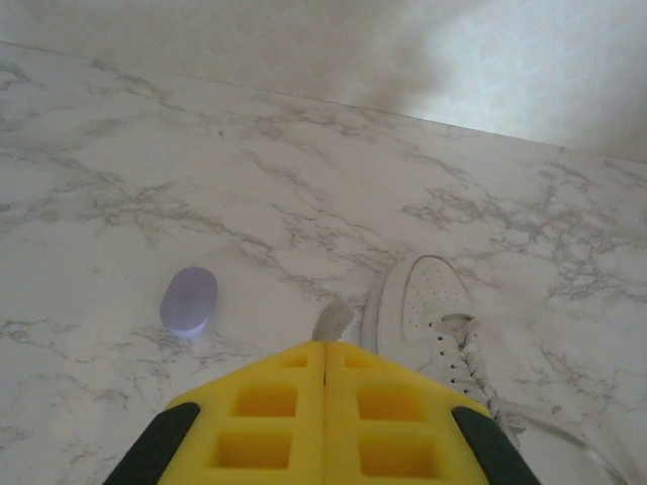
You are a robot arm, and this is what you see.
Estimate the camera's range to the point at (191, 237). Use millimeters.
387 millimeters
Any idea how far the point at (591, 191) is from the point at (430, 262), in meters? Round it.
0.38 meters
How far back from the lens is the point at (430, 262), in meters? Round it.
0.38 meters
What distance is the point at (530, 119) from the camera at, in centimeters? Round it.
58 centimeters
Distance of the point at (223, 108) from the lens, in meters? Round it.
0.48 meters
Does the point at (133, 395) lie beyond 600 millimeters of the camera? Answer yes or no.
No
